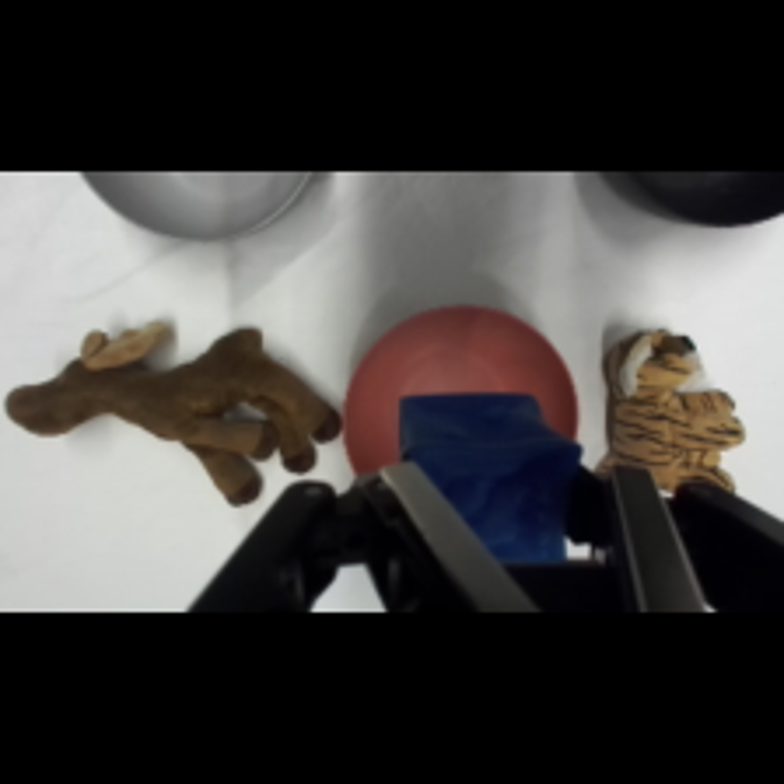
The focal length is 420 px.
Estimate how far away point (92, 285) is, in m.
0.350
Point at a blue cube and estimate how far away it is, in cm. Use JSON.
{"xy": [488, 470], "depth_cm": 12.2}
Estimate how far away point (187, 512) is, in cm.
38.8
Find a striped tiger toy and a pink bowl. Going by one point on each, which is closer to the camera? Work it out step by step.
Striped tiger toy: at (666, 414), depth ≈ 32.3 cm
Pink bowl: at (453, 372), depth ≈ 36.2 cm
Comparison: 32.3 < 36.2
Closer to the camera: striped tiger toy
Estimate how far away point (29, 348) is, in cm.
36.0
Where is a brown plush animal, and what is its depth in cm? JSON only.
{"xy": [183, 397], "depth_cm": 31.2}
